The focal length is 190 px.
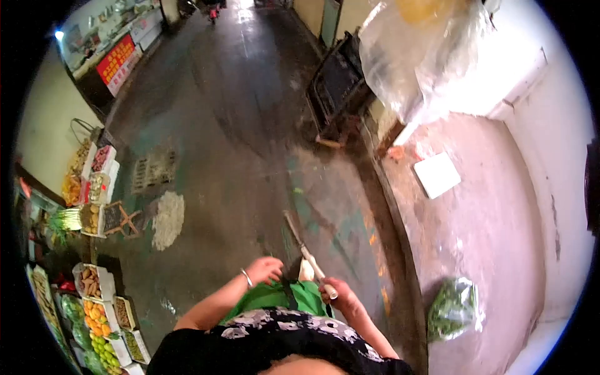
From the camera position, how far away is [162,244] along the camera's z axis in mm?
1169

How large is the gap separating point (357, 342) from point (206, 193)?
4.744ft

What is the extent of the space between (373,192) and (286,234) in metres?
0.727

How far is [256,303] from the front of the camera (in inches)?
17.52

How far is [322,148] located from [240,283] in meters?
1.280

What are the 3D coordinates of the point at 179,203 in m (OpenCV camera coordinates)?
(-1.026, 0.124, 1.290)

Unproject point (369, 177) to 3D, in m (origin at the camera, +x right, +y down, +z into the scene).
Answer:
(0.492, -0.079, 1.463)

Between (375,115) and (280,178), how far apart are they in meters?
0.891

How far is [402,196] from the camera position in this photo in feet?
4.298

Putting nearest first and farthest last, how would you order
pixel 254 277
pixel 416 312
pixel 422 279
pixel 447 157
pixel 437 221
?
pixel 254 277, pixel 416 312, pixel 422 279, pixel 437 221, pixel 447 157

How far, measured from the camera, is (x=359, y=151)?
153.6cm

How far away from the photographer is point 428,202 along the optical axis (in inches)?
51.32

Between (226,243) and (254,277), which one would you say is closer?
(254,277)

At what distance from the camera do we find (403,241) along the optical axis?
1238 millimetres

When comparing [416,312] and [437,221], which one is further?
[437,221]

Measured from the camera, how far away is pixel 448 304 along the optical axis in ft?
2.872

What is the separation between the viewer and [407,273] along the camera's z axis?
116.3cm

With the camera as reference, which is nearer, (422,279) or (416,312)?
(416,312)

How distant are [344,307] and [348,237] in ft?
2.963

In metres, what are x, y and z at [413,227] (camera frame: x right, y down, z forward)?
(0.788, 0.292, 1.247)

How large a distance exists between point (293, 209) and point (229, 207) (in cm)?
47.7

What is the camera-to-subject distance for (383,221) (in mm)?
1350

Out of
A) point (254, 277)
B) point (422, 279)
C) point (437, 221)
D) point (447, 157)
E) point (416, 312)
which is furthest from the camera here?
point (447, 157)
